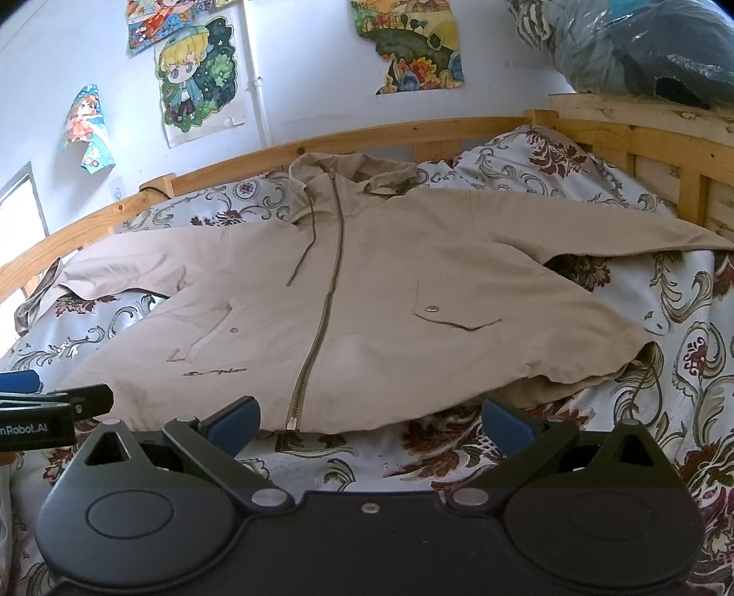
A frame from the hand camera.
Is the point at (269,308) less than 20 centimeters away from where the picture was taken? no
